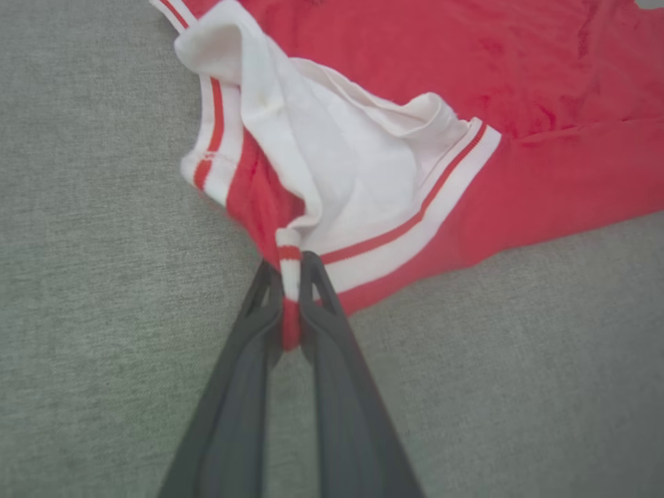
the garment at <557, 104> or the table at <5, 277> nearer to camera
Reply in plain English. Of the garment at <557, 104> and the table at <5, 277>, the lower depth value goes to the table.
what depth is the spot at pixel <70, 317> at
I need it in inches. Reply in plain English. In this image, the depth of the spot at pixel <70, 317> is roughly 4.8 inches.
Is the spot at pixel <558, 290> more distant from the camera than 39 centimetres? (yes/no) no
